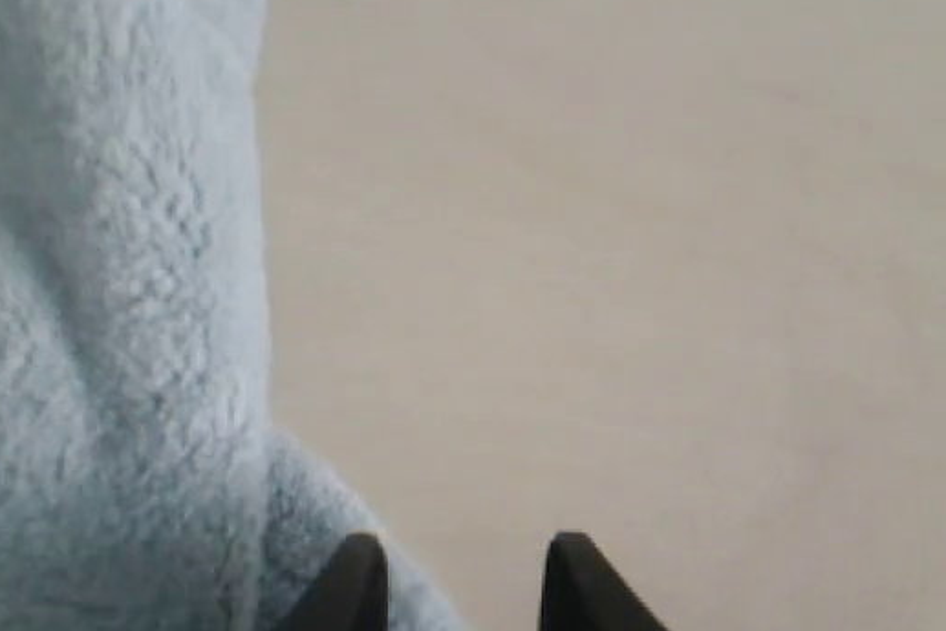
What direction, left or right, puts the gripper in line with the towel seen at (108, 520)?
left
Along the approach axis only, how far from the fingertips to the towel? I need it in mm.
about 10 mm
